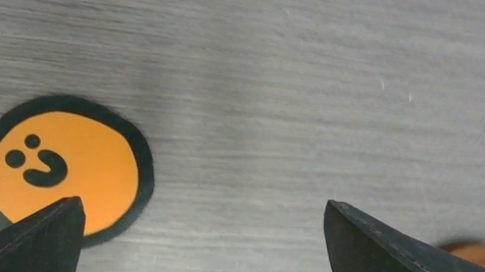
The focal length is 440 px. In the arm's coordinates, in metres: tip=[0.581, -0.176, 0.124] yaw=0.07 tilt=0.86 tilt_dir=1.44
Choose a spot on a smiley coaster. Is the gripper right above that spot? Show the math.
Smiley coaster: pixel (61, 150)
Spot straight below the gripper: (162, 182)
Error right in the picture: about -0.053 m
Error up in the picture: about 0.018 m
Picture right, in the arm's axes = (cos(yaw), sin(yaw)) = (cos(0.07), sin(0.07)) = (0.998, 0.070)
Picture up, in the arm's axes = (-sin(yaw), cos(yaw)) = (-0.070, 0.998)
Move = error right * picture right + error up * picture up = -0.053 * (0.998, 0.070) + 0.018 * (-0.070, 0.998) = (-0.054, 0.014) m
New position = tip + move = (0.581, -0.176) + (-0.054, 0.014) = (0.527, -0.162) m
Distance to move = sqrt((-0.054)^2 + 0.014^2) = 0.056 m
Lined up (within 0.02 m)? 0.056 >= 0.02, so no
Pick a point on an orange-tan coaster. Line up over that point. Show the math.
Orange-tan coaster: pixel (482, 254)
Spot straight below the gripper: (162, 182)
Error right in the picture: about 0.207 m
Error up in the picture: about -0.052 m
Picture right, in the arm's axes = (cos(yaw), sin(yaw)) = (cos(0.07), sin(0.07)) = (0.998, 0.070)
Picture up, in the arm's axes = (-sin(yaw), cos(yaw)) = (-0.070, 0.998)
Move = error right * picture right + error up * picture up = 0.207 * (0.998, 0.070) + (-0.052) * (-0.070, 0.998) = (0.210, -0.037) m
New position = tip + move = (0.581, -0.176) + (0.210, -0.037) = (0.791, -0.213) m
Distance to move = sqrt(0.210^2 + (-0.037)^2) = 0.213 m
Already lined up (within 0.02 m)? 0.213 >= 0.02, so no
